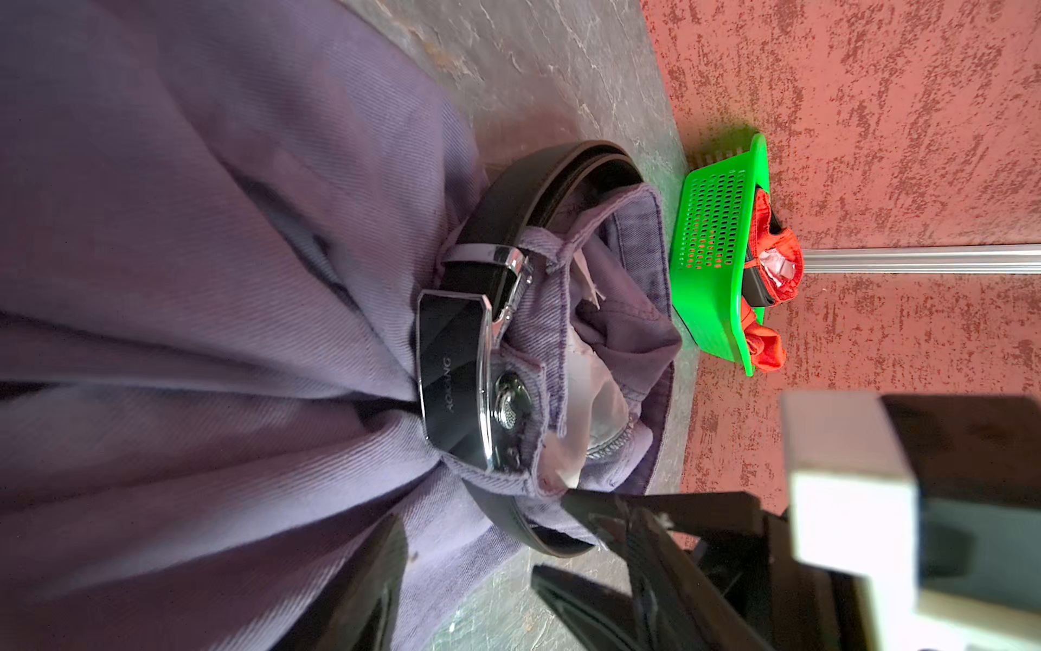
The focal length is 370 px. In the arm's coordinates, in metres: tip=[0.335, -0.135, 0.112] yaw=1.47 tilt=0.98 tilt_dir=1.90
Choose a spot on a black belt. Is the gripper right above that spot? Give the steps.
Black belt: pixel (475, 405)
Where the gripper would land: (373, 457)
Error right in the image ≈ 0.034 m
Error up in the image ≈ 0.013 m
Image right, in the arm's axes = (cos(yaw), sin(yaw)) = (cos(1.47), sin(1.47)) = (0.101, 0.995)
Image up, in the arm's axes = (-sin(yaw), cos(yaw)) = (-0.995, 0.101)
Move = error right · image right + error up · image up = 0.034 · (0.101, 0.995) + 0.013 · (-0.995, 0.101) = (-0.010, 0.035) m
Target = tip + move = (0.335, -0.135) + (-0.010, 0.035) = (0.325, -0.100) m
Length of the move = √((-0.010)² + 0.035²) = 0.036 m
Lined up (within 0.02 m)? 0.036 ≥ 0.02, so no
